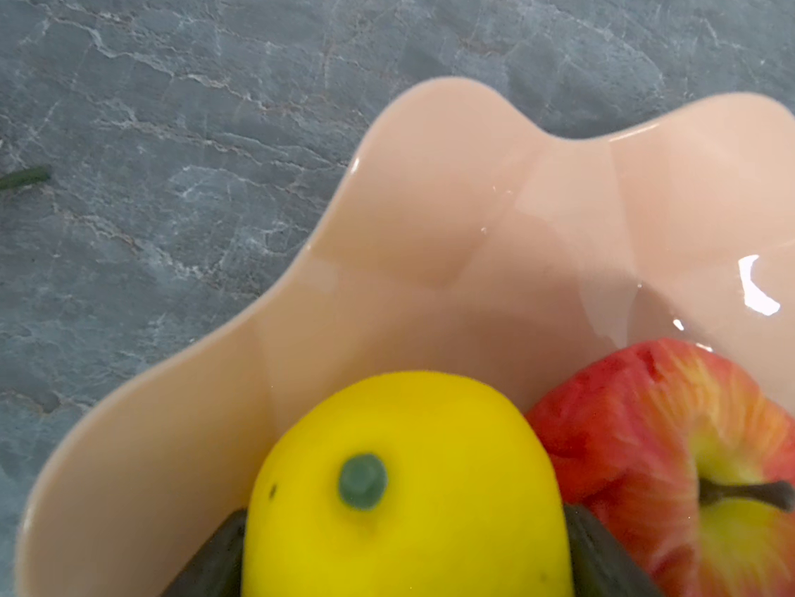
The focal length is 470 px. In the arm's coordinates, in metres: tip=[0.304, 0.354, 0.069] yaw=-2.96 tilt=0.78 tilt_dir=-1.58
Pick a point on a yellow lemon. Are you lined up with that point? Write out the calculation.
Yellow lemon: pixel (406, 581)
Spot straight below the gripper: (401, 530)
Gap right in the image ≈ -0.006 m
Gap up in the image ≈ 0.001 m
Image right, in the arm's axes = (cos(yaw), sin(yaw)) = (cos(-2.96), sin(-2.96)) = (-0.984, -0.181)
Image up, in the arm's axes = (-sin(yaw), cos(yaw)) = (0.181, -0.984)
Move = gap right * image right + gap up * image up = -0.006 * (-0.984, -0.181) + 0.001 * (0.181, -0.984) = (0.006, 0.000) m
New position = tip + move = (0.304, 0.354) + (0.006, 0.000) = (0.310, 0.354) m
Length of the move = sqrt(0.006^2 + 0.000^2) = 0.006 m
Lined up (within 0.02 m)? 0.006 < 0.02, so yes
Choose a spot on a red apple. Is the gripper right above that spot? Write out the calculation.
Red apple: pixel (698, 469)
Spot straight below the gripper: (401, 530)
Gap right in the image ≈ 0.059 m
Gap up in the image ≈ 0.010 m
Image right, in the arm's axes = (cos(yaw), sin(yaw)) = (cos(-2.96), sin(-2.96)) = (-0.984, -0.181)
Image up, in the arm's axes = (-sin(yaw), cos(yaw)) = (0.181, -0.984)
Move = gap right * image right + gap up * image up = 0.059 * (-0.984, -0.181) + 0.010 * (0.181, -0.984) = (-0.056, -0.021) m
New position = tip + move = (0.304, 0.354) + (-0.056, -0.021) = (0.248, 0.333) m
Length of the move = sqrt((-0.056)^2 + (-0.021)^2) = 0.060 m
Lined up (within 0.02 m)? 0.060 >= 0.02, so no
